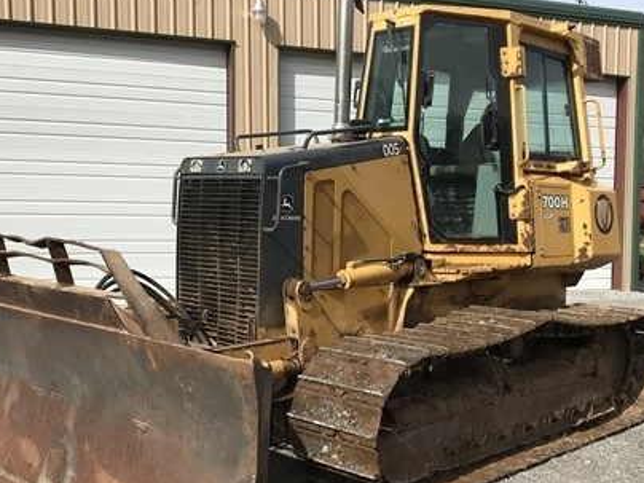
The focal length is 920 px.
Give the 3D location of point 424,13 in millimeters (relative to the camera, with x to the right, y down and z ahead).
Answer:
(640, -1415, 5796)

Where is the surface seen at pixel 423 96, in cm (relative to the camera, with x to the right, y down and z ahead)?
(63, -90, 577)

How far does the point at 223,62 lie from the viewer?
42.4 ft

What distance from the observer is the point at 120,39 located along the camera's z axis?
12.4 metres

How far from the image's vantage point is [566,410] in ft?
20.5

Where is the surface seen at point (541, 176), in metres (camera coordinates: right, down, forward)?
(1.51, -0.45, 6.35)

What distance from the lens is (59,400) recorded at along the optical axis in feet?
15.6

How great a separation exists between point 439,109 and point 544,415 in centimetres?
213

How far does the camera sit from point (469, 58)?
603 cm

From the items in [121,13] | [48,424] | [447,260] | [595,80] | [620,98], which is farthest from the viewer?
[620,98]

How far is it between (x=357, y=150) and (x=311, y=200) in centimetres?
45

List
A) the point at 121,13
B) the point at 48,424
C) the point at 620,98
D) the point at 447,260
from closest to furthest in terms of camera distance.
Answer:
1. the point at 48,424
2. the point at 447,260
3. the point at 121,13
4. the point at 620,98

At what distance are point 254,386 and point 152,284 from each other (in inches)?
96.3

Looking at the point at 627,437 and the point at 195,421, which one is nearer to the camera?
the point at 195,421

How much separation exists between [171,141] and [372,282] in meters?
7.73

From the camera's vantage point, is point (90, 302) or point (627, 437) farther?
point (627, 437)

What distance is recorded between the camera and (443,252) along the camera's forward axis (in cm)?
586

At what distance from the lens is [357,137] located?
5874mm

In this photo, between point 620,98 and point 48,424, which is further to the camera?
point 620,98

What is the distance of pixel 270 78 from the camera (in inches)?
510

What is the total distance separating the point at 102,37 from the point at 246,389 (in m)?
9.48

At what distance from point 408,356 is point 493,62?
2292mm

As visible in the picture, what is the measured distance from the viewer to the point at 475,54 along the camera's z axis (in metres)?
6.03
